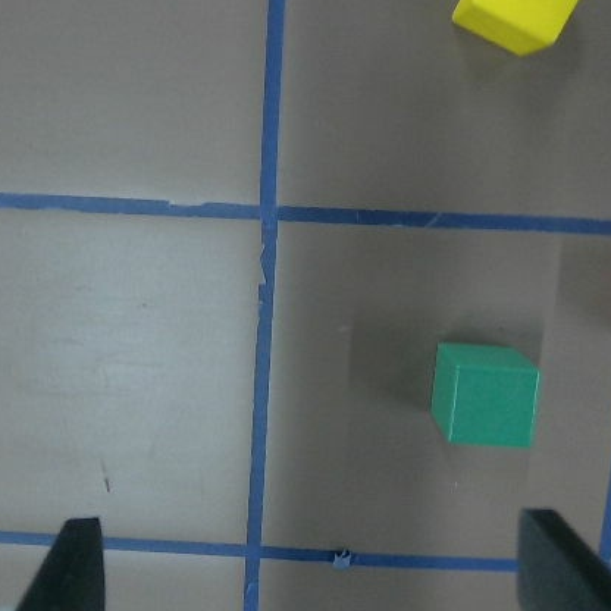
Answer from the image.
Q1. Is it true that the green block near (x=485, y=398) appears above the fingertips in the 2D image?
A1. Yes.

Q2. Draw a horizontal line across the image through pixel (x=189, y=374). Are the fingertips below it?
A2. Yes.

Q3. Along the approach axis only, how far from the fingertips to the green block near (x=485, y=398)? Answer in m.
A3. 0.239 meters.

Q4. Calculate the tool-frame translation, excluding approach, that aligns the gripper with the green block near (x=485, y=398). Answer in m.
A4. 0.125 meters to the right; 0.036 meters down.

